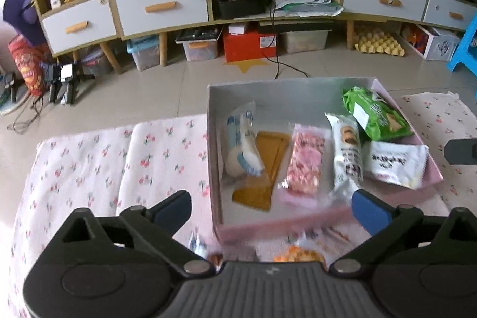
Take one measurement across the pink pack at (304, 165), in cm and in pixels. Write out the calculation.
True size ≈ 3.2 cm
Opposite edges: (289, 162), (323, 169)
Apparent size = √((323 - 289)² + (169 - 162)²) = 35 px
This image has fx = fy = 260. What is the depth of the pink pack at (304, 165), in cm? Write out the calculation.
Distance = focal length × true size / apparent size = 260 × 3.2 / 35 = 23.8 cm
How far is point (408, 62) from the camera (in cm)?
100.6
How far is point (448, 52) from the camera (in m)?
0.991
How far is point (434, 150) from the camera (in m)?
0.281
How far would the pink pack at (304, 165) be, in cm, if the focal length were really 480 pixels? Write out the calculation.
Distance = focal length × true size / apparent size = 480 × 3.2 / 35 = 43.9 cm
